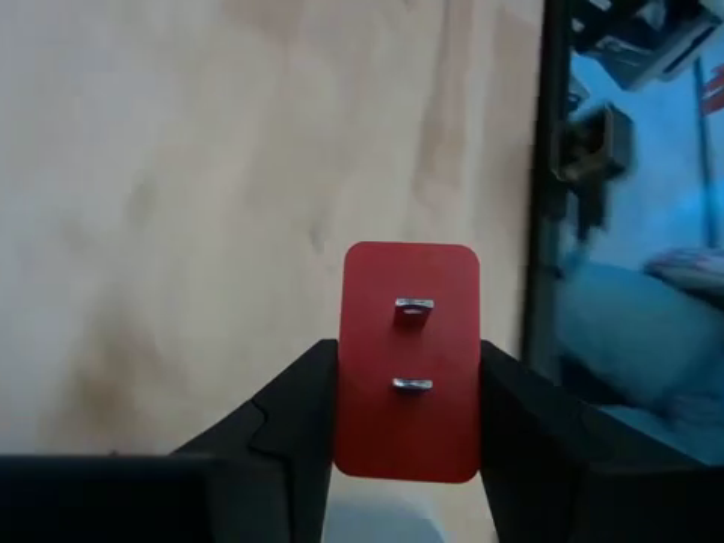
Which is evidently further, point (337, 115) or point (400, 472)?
point (337, 115)

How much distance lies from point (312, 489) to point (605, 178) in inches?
12.16

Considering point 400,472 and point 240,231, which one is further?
point 240,231

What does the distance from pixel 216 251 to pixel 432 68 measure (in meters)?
0.204

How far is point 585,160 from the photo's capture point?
1.069 feet

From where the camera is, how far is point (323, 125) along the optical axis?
28.8 cm

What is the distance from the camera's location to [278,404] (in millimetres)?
72

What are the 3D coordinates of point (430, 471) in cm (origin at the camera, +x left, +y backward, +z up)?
(-1.3, -9.1, -3.7)

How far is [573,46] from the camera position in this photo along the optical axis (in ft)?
1.373

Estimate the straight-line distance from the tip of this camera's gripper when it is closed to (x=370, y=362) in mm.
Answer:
17

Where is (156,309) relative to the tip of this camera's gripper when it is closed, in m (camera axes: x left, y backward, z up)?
(0.102, -0.111, 0.003)

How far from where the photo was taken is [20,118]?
0.216m

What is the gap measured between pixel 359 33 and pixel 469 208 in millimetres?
135

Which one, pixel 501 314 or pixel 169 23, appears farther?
pixel 501 314

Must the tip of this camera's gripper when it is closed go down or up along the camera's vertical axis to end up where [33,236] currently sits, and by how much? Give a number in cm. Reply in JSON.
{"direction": "up", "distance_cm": 3.6}

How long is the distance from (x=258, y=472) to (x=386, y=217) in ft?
0.813

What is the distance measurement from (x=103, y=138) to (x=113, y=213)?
0.038 meters

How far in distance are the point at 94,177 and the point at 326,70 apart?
5.90 inches

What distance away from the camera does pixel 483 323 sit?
0.303 meters

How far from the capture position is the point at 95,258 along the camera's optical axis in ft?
0.705

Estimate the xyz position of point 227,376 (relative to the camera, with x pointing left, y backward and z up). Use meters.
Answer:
(0.063, -0.228, -0.049)

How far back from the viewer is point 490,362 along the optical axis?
92 mm

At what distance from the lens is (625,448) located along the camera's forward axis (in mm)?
61

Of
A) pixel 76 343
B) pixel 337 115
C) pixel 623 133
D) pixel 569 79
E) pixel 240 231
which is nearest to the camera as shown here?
pixel 76 343

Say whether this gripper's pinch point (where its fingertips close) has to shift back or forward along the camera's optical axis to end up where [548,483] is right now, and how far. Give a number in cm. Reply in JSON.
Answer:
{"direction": "back", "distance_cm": 4.3}

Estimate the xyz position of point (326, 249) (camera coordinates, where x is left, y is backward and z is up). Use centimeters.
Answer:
(1.9, -26.8, 1.2)

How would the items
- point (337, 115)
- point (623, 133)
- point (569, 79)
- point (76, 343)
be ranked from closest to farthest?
point (76, 343)
point (337, 115)
point (623, 133)
point (569, 79)
